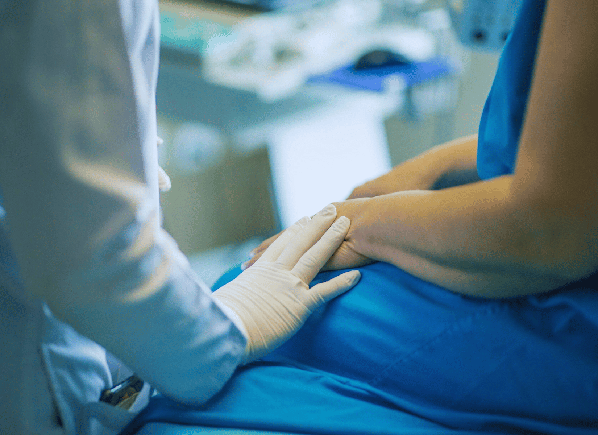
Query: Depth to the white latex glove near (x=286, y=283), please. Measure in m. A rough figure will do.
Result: 0.76 meters.
